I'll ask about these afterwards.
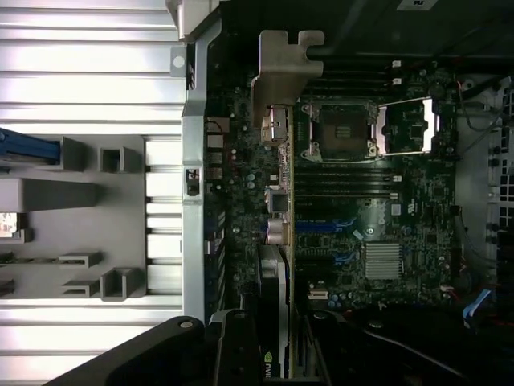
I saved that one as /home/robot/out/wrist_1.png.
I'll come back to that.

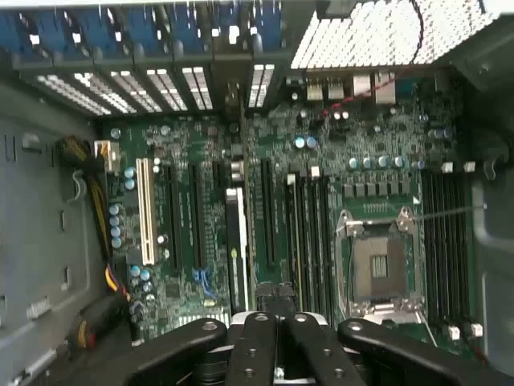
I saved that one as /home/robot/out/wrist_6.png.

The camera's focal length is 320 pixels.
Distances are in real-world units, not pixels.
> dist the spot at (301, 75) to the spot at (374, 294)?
~198 mm
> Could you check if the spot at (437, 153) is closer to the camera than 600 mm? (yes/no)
Yes
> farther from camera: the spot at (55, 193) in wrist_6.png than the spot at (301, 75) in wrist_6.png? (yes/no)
No
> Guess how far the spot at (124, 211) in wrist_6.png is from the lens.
~267 mm
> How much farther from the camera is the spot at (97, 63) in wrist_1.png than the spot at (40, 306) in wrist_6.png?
220 mm
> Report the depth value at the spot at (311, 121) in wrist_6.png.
~277 mm
